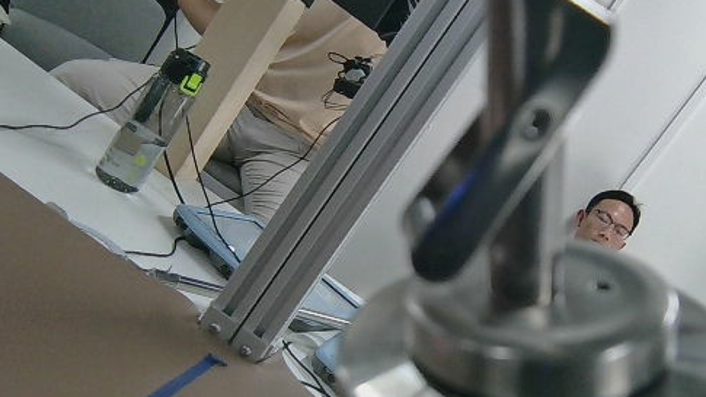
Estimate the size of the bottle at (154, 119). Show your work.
True size ≈ 23.5 cm
Opposite edges: (112, 186), (195, 56)
Apparent size = √((195 - 112)² + (186 - 56)²) = 154 px
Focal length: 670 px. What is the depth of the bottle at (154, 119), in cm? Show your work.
Depth = focal length · true size / apparent size = 670 · 23.5 / 154 = 102.2 cm
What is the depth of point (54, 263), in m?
0.537
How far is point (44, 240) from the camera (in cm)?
55.8
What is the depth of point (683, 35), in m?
2.396
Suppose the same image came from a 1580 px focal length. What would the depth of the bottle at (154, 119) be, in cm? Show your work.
Depth = focal length · true size / apparent size = 1580 · 23.5 / 154 = 241.1 cm
